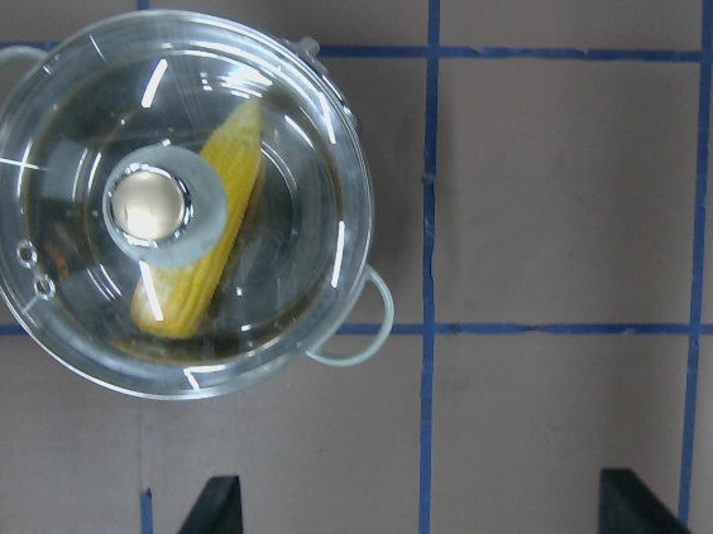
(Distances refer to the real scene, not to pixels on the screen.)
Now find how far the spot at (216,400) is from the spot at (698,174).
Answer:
18 inches.
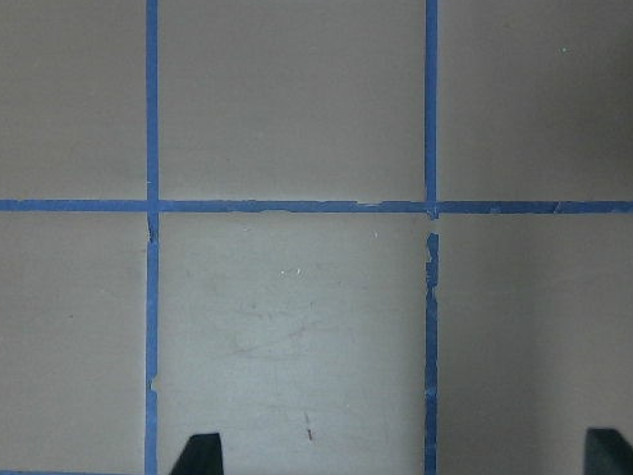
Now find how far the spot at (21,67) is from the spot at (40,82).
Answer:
1 inch.
